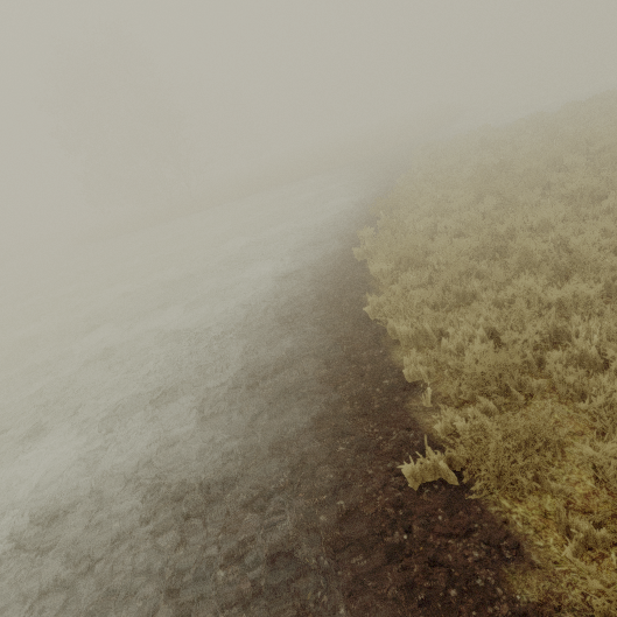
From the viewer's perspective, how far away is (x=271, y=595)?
3.14 m

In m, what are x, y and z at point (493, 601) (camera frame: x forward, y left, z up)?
(2.66, -1.30, -2.06)

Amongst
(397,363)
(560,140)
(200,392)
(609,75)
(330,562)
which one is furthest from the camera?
(609,75)

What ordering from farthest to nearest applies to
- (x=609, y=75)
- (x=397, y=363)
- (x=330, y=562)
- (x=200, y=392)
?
(x=609, y=75) → (x=200, y=392) → (x=397, y=363) → (x=330, y=562)

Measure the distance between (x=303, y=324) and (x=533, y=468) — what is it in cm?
463

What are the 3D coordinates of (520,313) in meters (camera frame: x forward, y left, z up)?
(4.67, -2.61, -0.06)

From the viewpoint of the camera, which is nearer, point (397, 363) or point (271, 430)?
point (271, 430)

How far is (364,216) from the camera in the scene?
13.0 metres

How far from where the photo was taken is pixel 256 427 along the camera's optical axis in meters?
5.06

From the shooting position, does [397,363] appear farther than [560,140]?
No

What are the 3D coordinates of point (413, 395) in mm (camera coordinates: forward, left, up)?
(4652, -1292, -1082)

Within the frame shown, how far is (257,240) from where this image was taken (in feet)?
49.4

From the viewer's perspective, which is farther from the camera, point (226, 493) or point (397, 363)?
point (397, 363)

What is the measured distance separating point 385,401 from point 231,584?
252cm

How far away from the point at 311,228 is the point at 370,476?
11.2 metres

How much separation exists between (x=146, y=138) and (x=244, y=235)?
74.3 ft

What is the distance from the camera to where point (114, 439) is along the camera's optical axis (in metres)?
5.87

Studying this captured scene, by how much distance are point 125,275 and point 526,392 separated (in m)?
17.6

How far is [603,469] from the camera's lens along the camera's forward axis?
3.13 metres
